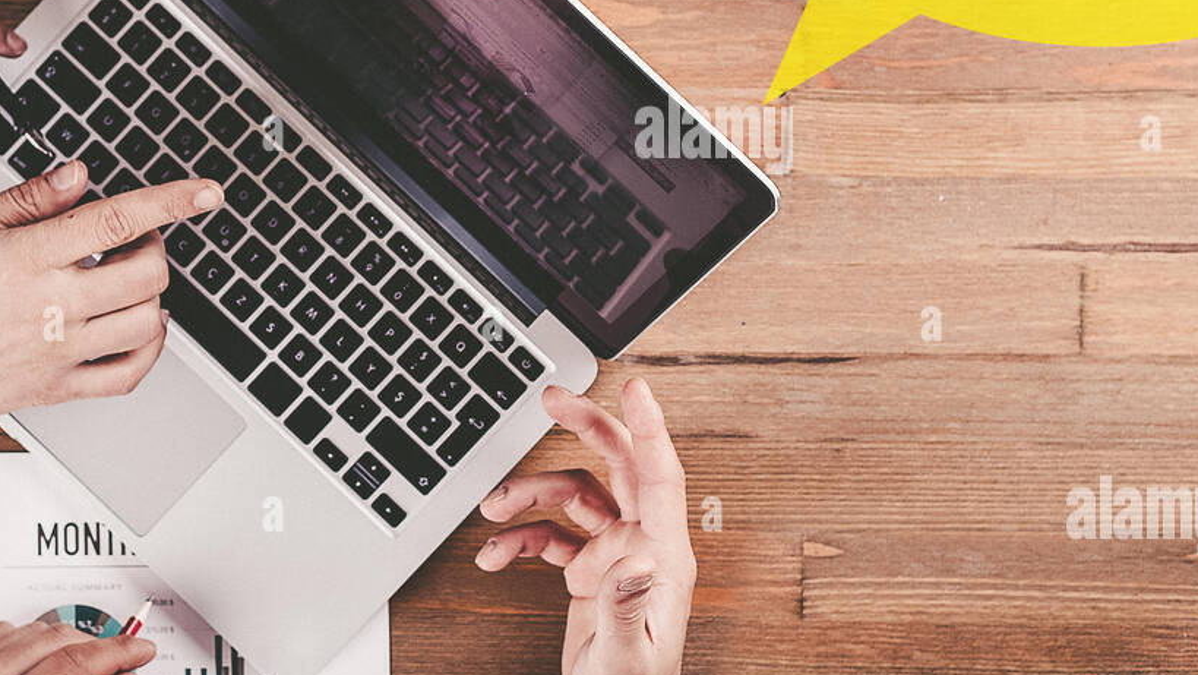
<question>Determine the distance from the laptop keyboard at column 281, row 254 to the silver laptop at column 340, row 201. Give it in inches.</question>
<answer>1.5 inches</answer>
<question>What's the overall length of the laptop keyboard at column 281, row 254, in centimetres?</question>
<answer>27.3 centimetres</answer>
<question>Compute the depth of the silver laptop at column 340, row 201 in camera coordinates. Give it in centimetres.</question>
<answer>90.0 centimetres</answer>
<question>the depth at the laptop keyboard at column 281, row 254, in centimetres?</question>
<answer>90.1 centimetres</answer>
